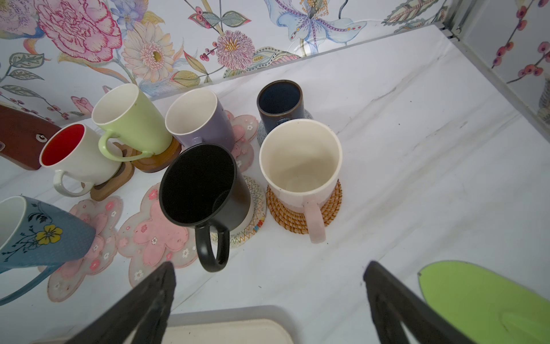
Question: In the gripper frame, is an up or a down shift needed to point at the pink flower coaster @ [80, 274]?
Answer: In the gripper's frame, the vertical direction toward the pink flower coaster @ [80, 274] is down.

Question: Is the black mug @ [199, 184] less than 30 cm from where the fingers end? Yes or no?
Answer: Yes.

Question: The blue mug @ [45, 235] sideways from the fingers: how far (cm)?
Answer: From here, 29.3 cm left.

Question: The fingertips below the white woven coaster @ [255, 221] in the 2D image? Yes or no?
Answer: Yes.

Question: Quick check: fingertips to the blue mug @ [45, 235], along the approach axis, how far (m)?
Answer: Looks like 0.128 m.

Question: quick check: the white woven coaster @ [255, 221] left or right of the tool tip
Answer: I'm going with left.

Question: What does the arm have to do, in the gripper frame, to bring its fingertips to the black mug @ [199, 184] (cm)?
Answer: Using the gripper's own axes, the move from the fingertips to the black mug @ [199, 184] is 9.0 cm left, 5.5 cm down and 16.0 cm forward.

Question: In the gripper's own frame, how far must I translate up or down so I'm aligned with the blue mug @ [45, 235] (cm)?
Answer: The TCP, moving up or down in the end effector's frame to center on the blue mug @ [45, 235], needs to go 10.9 cm down.

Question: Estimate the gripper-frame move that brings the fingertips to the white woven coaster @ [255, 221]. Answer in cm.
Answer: Shift 1.5 cm left, 10.7 cm down and 14.9 cm forward.

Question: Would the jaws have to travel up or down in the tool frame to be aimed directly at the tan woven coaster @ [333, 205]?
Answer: In the end effector's frame, pointing straight at the tan woven coaster @ [333, 205] requires the gripper to move down.

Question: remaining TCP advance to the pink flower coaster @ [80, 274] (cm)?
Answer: Still 13.6 cm.

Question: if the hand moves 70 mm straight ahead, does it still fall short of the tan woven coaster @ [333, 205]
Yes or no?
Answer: Yes.

